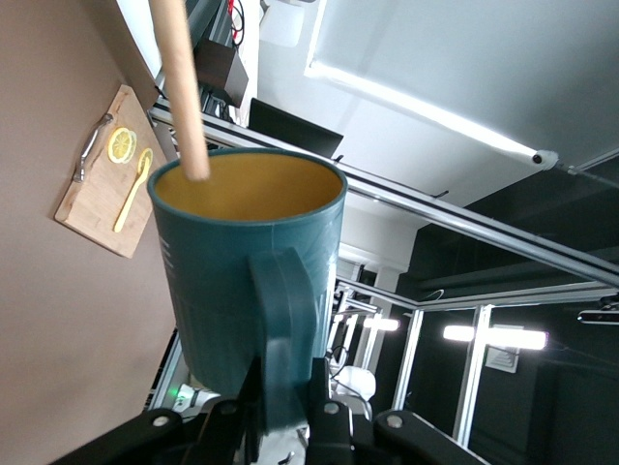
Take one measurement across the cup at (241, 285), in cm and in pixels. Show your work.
Actual span ≈ 6.7 cm
Edge pixels: (168, 276), (332, 297)
Apparent span = √((332 - 168)² + (297 - 276)²) = 165 px
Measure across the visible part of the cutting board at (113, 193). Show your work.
Actual span ≈ 24.2 cm
Edge pixels: (91, 239), (149, 123)
Apparent span = √((149 - 91)² + (239 - 123)²) = 130 px
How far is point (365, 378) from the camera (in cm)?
116.6
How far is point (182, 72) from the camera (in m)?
0.118
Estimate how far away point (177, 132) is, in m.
0.131
